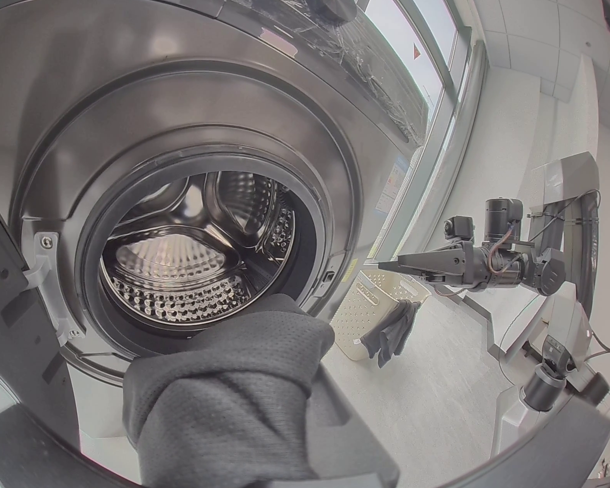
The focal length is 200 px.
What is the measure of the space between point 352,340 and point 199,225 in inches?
27.96

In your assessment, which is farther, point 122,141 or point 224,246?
point 224,246

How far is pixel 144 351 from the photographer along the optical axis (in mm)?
197

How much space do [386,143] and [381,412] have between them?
0.838m

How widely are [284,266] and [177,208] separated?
0.884 ft

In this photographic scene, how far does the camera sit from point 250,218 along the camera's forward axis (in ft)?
1.811

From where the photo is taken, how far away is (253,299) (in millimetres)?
392

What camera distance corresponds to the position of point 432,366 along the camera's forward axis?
888 mm

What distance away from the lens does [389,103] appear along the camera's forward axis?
22.3 centimetres

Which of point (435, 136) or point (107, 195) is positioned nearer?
point (107, 195)

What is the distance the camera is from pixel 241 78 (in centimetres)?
12.8

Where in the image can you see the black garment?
[227, 404]

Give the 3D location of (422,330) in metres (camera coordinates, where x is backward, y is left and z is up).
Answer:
(-1.206, -0.809, -0.585)

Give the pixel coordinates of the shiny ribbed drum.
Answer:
[181, 266]

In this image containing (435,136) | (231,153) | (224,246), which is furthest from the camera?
(435,136)

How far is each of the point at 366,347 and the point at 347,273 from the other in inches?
18.13

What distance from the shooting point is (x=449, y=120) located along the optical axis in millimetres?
1574

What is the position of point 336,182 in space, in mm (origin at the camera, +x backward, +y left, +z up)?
(-257, -42, 80)

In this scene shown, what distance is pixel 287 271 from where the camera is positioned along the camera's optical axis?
1.185 ft
